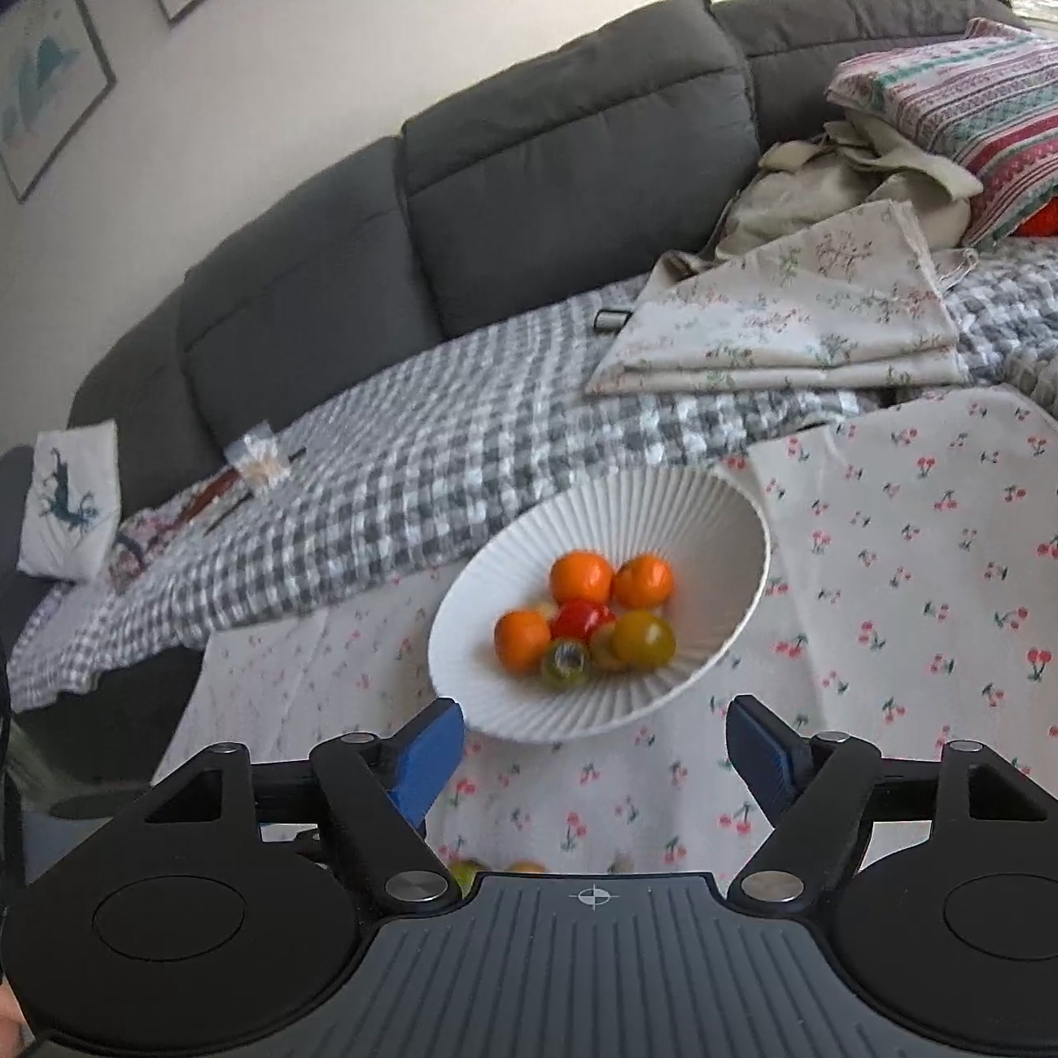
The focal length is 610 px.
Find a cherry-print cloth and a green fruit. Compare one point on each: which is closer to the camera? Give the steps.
Cherry-print cloth: at (963, 578), depth ≈ 27.9 cm
Green fruit: at (565, 666), depth ≈ 31.0 cm
Comparison: 27.9 < 31.0
Closer to the camera: cherry-print cloth
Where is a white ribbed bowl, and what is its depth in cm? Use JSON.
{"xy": [683, 516], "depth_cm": 38.6}
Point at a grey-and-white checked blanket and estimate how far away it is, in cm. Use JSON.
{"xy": [416, 465], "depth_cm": 53.9}
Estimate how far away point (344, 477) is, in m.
0.584
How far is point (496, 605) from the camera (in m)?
0.401
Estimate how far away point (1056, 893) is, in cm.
4.5
